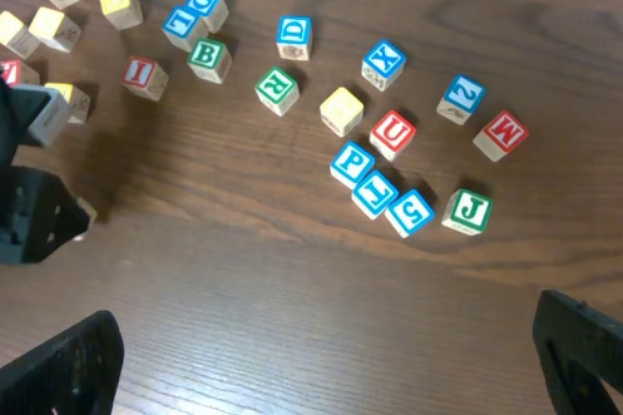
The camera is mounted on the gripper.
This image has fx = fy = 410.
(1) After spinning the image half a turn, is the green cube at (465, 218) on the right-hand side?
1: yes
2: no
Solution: 2
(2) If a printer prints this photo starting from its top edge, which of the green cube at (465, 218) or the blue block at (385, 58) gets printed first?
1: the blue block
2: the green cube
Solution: 1
